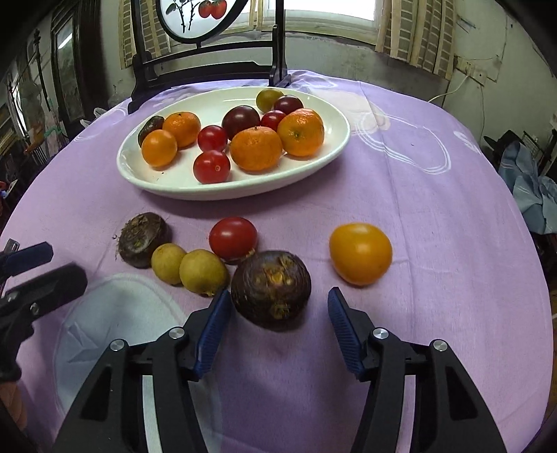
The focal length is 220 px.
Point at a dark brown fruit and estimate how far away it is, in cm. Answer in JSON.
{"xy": [271, 290], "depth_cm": 10.4}
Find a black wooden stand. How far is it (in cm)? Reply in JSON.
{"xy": [209, 70], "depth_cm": 33.5}
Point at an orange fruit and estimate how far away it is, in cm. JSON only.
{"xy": [360, 253], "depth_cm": 11.3}
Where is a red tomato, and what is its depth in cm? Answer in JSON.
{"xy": [233, 239], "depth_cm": 12.4}
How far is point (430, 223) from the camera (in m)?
0.157
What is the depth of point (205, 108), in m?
0.266
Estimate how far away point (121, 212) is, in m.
0.164
